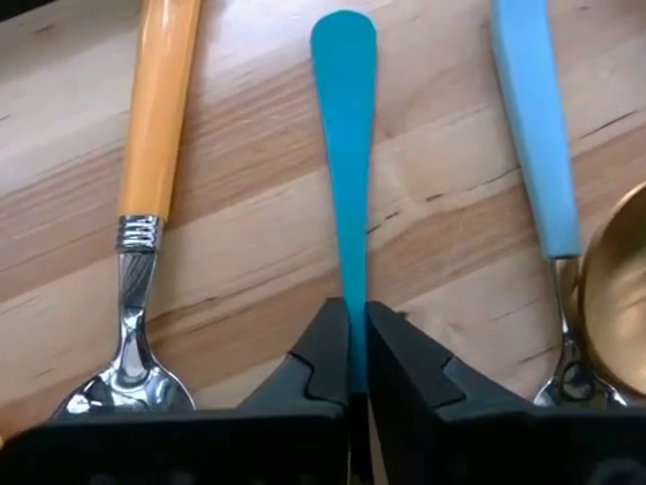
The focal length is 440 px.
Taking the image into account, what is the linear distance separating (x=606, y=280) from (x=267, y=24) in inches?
4.78

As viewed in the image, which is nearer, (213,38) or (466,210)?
(466,210)

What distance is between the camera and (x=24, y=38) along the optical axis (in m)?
0.15

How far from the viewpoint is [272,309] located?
0.12 metres

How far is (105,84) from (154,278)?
70mm

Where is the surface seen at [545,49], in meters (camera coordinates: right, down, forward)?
(0.063, -0.054, 0.121)

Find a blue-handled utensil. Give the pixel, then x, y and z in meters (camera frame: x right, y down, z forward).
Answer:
(343, 162), at (0.006, -0.022, 0.122)

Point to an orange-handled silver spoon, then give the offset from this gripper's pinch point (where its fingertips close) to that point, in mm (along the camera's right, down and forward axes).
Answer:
(151, 150), offset (-60, -44, 15)

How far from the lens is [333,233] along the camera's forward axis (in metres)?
0.12

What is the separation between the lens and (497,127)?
123 mm

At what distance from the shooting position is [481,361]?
0.11 meters

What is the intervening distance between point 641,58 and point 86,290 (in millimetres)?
173

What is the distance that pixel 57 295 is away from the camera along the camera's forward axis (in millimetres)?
123

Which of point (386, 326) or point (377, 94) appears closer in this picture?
point (386, 326)

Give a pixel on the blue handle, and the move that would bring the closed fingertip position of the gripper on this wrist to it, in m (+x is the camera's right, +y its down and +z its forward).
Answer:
(350,288), offset (-0.004, -0.006, 0.004)

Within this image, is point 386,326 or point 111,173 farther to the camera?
point 111,173

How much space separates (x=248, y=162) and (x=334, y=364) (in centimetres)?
7.5

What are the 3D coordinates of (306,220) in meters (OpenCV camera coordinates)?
(-0.005, -0.006, 0.121)

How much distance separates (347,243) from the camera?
11.6 cm

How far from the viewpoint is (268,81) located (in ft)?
0.44
